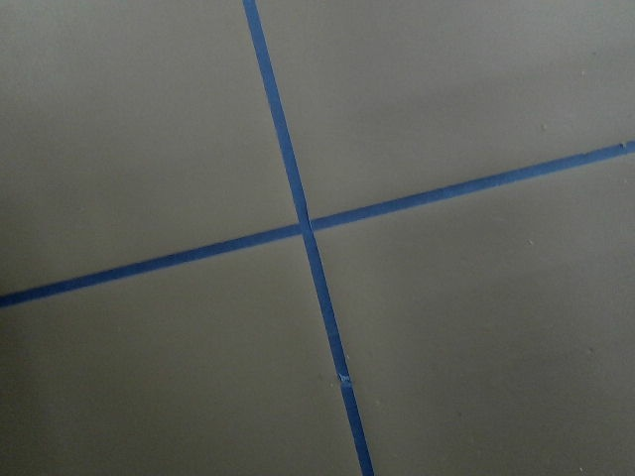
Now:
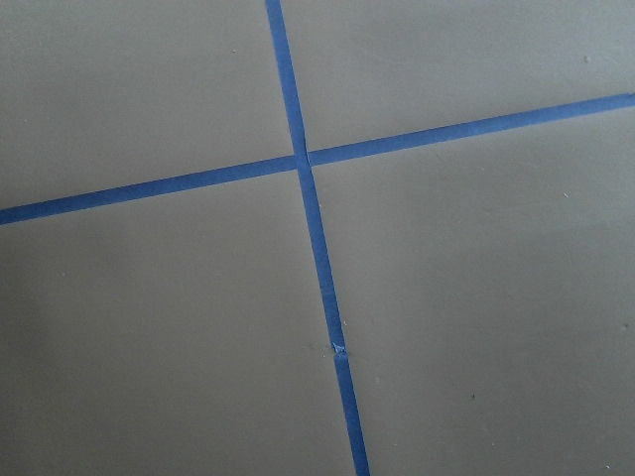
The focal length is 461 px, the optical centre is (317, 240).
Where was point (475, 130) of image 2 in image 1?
[449, 193]
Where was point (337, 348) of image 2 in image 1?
[343, 378]
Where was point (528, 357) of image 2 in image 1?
[504, 380]
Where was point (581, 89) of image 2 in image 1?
[540, 153]
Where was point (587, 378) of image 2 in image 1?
[557, 396]
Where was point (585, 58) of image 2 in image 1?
[543, 125]
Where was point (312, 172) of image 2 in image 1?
[314, 236]
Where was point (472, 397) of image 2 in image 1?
[458, 414]
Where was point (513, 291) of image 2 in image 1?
[489, 325]
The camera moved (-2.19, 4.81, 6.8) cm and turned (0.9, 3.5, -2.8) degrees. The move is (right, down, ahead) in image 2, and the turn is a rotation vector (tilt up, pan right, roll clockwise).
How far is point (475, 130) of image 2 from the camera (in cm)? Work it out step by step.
Match in image 1: (449, 193)
Lens distortion: small
Without the rotation = (449, 193) rotated by (-0.9, -3.5, 2.8) degrees = (421, 207)
Shift in y = 207 - 130 = 77 px
Pixels from centre = 207 - 240 = -33 px
Depth = (focal length * move down - pixels from centre * move ahead) / shift = (461 * 4.81 - (-33) * 6.8) / 77 = (2217.41 - (-224.4)) / 77 = 2441.81 / 77 = 31.7 cm
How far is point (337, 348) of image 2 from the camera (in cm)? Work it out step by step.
Match in image 1: (343, 378)
Lens distortion: small
Without the rotation = (343, 378) rotated by (-0.9, -3.5, 2.8) degrees = (308, 386)
Shift in y = 386 - 348 = 38 px
Pixels from centre = 386 - 240 = 146 px
Depth = (focal length * move down - pixels from centre * move ahead) / shift = (461 * 4.81 - 146 * 6.8) / 38 = (2217.41 - 992.8) / 38 = 1224.61 / 38 = 32.2 cm
